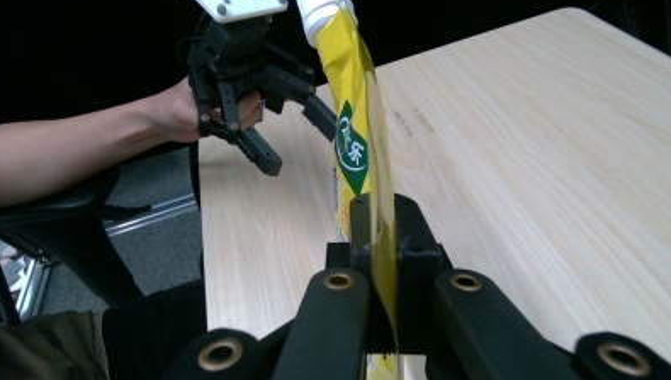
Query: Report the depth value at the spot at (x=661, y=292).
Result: 0.278 metres.
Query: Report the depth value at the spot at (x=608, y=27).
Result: 0.499 metres.
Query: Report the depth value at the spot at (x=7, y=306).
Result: 1.141 metres.
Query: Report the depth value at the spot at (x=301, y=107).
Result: 0.525 metres.
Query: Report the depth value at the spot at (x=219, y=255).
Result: 0.385 metres.
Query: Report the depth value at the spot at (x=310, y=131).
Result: 0.486 metres.
